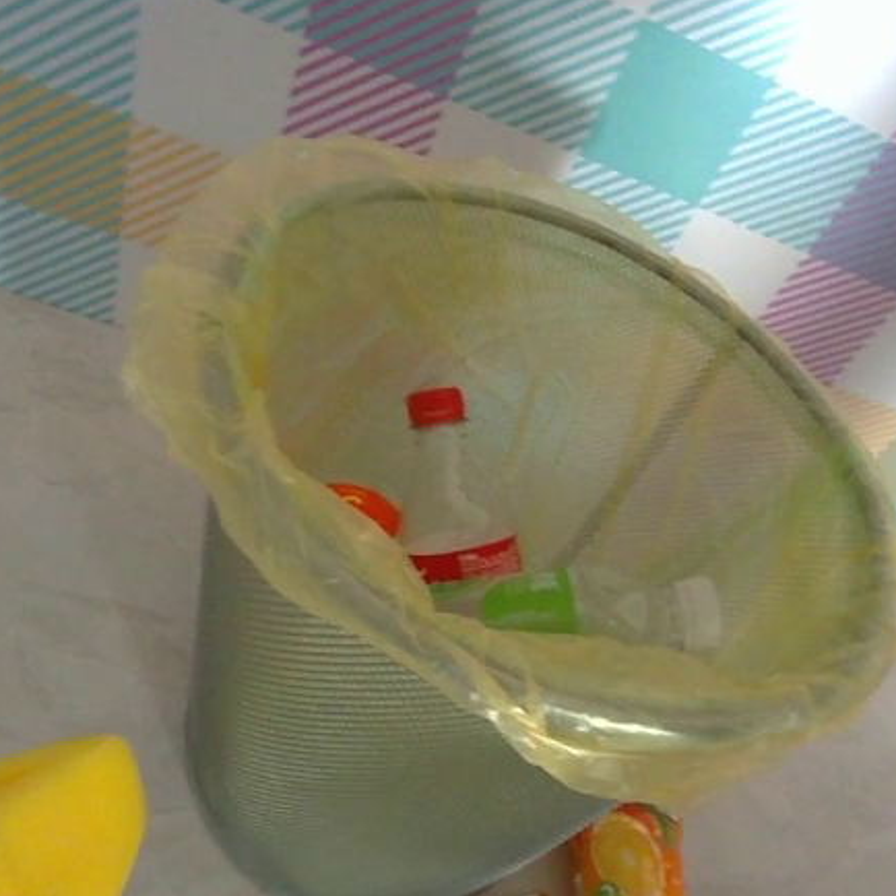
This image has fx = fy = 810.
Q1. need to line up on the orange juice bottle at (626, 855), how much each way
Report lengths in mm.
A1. Right 46 millimetres, down 296 millimetres

